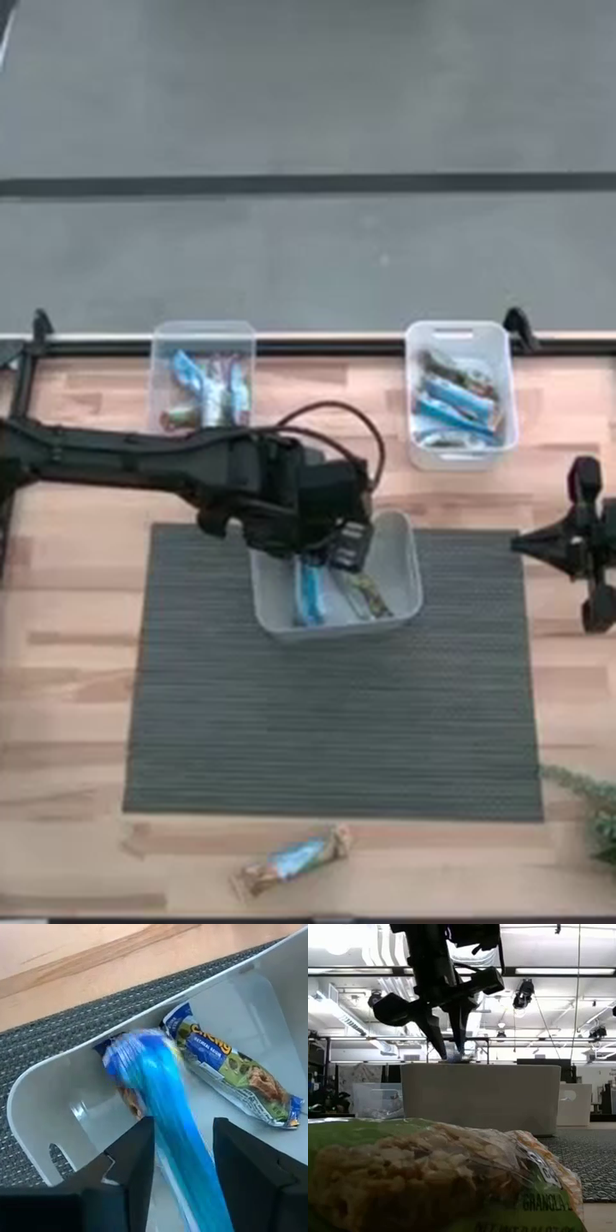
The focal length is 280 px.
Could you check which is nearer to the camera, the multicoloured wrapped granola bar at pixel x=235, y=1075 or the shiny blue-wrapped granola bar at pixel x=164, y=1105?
The shiny blue-wrapped granola bar sits closer.
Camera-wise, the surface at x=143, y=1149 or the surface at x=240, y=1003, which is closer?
The surface at x=143, y=1149, I think.
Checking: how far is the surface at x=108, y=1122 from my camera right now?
The surface at x=108, y=1122 sits about 20.8 cm away.
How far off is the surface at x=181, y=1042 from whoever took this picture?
Depth: 18.4 cm.
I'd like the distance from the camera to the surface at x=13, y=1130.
Approximately 11.7 cm.
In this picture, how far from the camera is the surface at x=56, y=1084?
19.5 cm from the camera.
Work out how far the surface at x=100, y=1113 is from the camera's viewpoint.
The depth is 20.6 cm.
